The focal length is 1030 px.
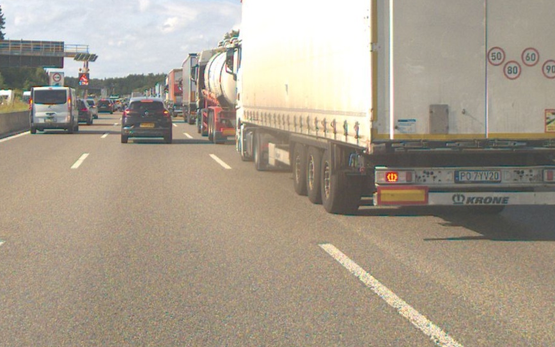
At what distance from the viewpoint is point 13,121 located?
50.4m

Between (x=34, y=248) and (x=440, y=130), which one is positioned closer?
(x=34, y=248)

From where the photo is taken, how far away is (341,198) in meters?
11.6

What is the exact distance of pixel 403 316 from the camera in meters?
7.60

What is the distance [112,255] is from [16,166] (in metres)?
13.7

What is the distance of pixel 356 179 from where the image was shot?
11551mm

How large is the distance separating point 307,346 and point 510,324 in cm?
163

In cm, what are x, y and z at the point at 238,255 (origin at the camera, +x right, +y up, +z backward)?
(-38, -77, -1032)

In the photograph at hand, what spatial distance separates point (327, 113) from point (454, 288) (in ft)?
18.0

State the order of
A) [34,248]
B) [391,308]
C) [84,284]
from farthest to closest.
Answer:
[34,248] → [84,284] → [391,308]

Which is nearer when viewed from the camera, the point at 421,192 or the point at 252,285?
the point at 252,285

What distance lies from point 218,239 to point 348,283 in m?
2.78

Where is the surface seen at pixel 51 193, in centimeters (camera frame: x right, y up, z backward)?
(-365, -32, -1654)

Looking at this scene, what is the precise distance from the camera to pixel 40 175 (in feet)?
66.3

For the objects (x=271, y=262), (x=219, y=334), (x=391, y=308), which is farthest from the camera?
(x=271, y=262)

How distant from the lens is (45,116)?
1710 inches

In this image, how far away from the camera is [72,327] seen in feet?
22.9

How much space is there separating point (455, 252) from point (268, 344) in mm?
5096

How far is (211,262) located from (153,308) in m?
2.14

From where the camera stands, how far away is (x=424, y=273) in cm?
953

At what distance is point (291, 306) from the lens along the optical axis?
7821mm

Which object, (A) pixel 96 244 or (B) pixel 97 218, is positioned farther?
(B) pixel 97 218

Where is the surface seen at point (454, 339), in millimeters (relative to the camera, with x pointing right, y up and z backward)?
(1134, -1015, -6922)
